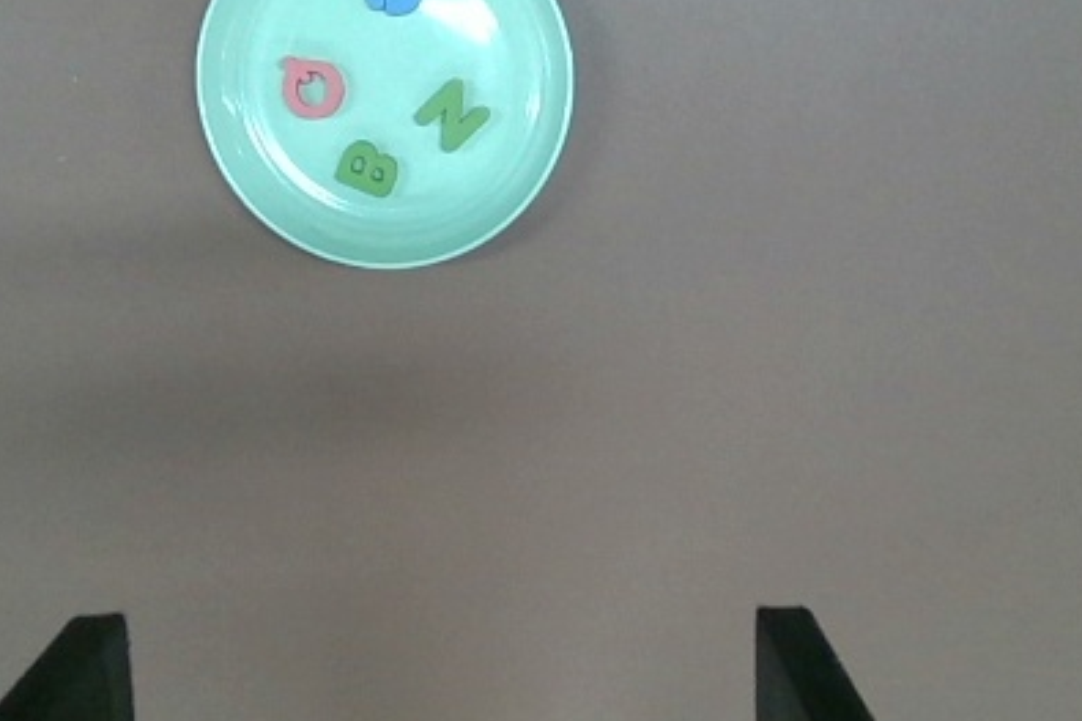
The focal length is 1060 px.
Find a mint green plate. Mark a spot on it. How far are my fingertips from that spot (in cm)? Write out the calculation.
Where the fingertips would meet: pixel (443, 629), depth ≈ 16.4 cm
Mint green plate: pixel (382, 53), depth ≈ 57.5 cm
Ahead = object depth - fingertip depth = 57.5 - 16.4 = 41.1 cm
Right of the fingertips ≈ -6.0 cm
Down from the fingertips ≈ -16.2 cm
Straight-line distance = sqrt(ahead^2 + right^2 + down^2) = sqrt(41.1^2 + (-6.0)^2 + (-16.2)^2) = 44.6 cm
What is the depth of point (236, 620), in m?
0.633
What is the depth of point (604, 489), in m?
0.617
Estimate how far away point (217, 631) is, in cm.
63.4
